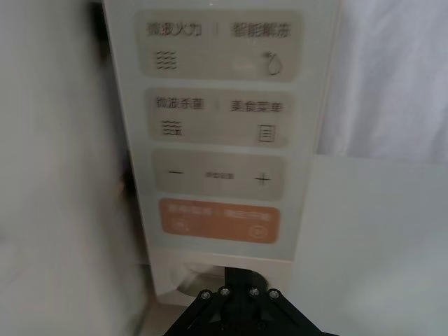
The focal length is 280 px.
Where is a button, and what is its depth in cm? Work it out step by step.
Position in the image: (212, 174)
Edge pixels: (154, 170), (283, 179)
Size in the image = sqrt((283 - 154)^2 + (179 - 170)^2) = 129 px
Actual size: about 5.8 cm
Distance from the camera = focal length * actual size / size in the image = 280 * 5.8 / 129 = 12.6 cm
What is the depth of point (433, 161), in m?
0.455
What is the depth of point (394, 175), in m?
0.344
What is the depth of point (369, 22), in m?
0.376
